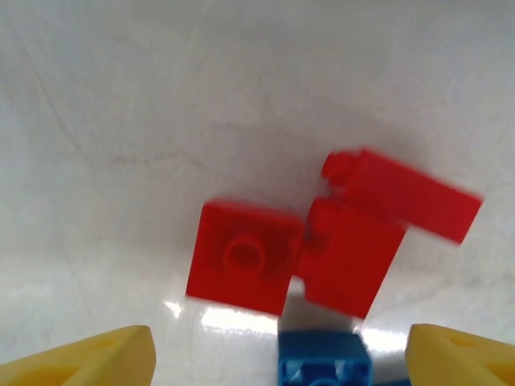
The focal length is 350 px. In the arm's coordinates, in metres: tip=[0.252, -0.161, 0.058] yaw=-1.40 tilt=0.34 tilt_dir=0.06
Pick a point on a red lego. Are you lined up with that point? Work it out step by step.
Red lego: at (248, 242)
Where the gripper would land: (277, 314)
Error right in the picture: about -0.009 m
Error up in the picture: about 0.024 m
Picture right, in the arm's axes = (cos(yaw), sin(yaw)) = (cos(-1.40), sin(-1.40)) = (0.170, -0.985)
Picture up, in the arm's axes = (-sin(yaw), cos(yaw)) = (0.985, 0.170)
Move = error right * picture right + error up * picture up = -0.009 * (0.170, -0.985) + 0.024 * (0.985, 0.170) = (0.022, 0.013) m
New position = tip + move = (0.252, -0.161) + (0.022, 0.013) = (0.274, -0.148) m
Distance to move = sqrt(0.022^2 + 0.013^2) = 0.026 m
Lined up (within 0.02 m)? 0.026 >= 0.02, so no
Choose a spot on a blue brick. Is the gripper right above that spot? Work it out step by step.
Blue brick: at (324, 365)
Where the gripper would land: (277, 314)
Error right in the picture: about 0.016 m
Error up in the picture: about -0.022 m
Picture right, in the arm's axes = (cos(yaw), sin(yaw)) = (cos(-1.40), sin(-1.40)) = (0.170, -0.985)
Picture up, in the arm's axes = (-sin(yaw), cos(yaw)) = (0.985, 0.170)
Move = error right * picture right + error up * picture up = 0.016 * (0.170, -0.985) + (-0.022) * (0.985, 0.170) = (-0.019, -0.019) m
New position = tip + move = (0.252, -0.161) + (-0.019, -0.019) = (0.233, -0.180) m
Distance to move = sqrt((-0.019)^2 + (-0.019)^2) = 0.027 m
Lined up (within 0.02 m)? 0.027 >= 0.02, so no
